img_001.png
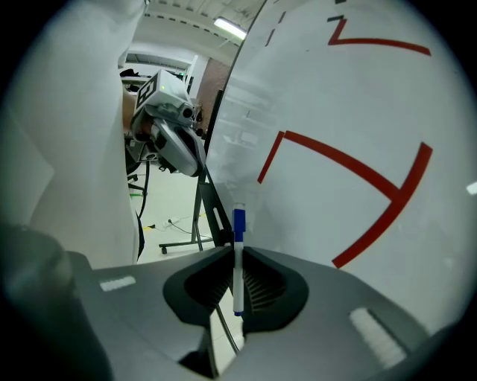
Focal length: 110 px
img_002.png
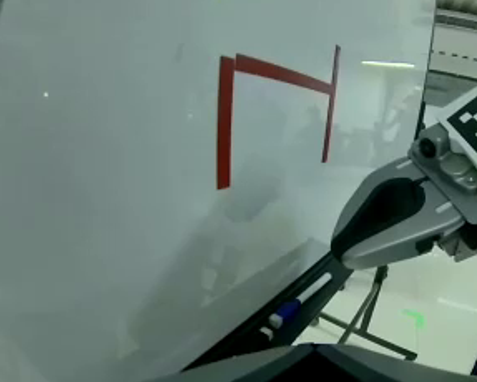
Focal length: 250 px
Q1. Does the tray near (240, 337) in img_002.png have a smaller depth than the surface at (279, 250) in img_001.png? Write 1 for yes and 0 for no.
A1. 0

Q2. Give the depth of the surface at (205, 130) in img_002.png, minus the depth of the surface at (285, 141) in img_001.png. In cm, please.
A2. 2.1 cm

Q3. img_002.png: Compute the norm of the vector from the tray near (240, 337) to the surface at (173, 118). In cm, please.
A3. About 18.4 cm

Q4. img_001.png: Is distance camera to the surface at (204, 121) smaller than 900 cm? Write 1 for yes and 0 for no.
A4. 1

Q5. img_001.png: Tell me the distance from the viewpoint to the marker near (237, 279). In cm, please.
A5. About 9.3 cm

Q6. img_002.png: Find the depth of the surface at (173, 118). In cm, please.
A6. About 13.4 cm

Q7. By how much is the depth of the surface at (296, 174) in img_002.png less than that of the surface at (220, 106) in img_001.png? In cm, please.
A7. 12.8 cm

